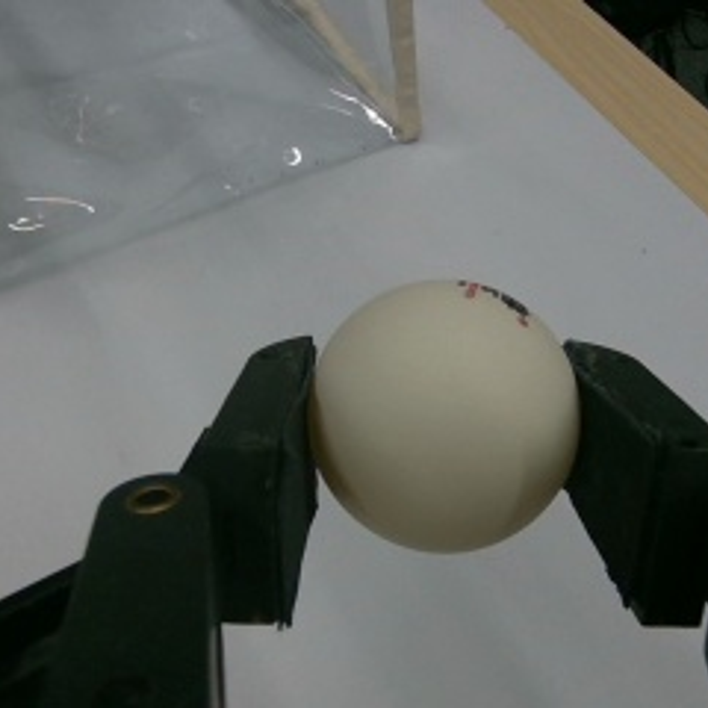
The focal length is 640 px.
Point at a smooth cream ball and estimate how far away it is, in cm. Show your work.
Pixel: (443, 390)
Edge pixels: (311, 415), (576, 415)
Apparent span = 576 - 311 = 265 px
Physical span ≈ 3.5 cm
Depth = focal length × physical span / apparent span = 640 × 3.5 / 265 = 8.5 cm
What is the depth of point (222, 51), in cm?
33.6
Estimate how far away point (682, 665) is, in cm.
21.7
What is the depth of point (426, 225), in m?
0.296
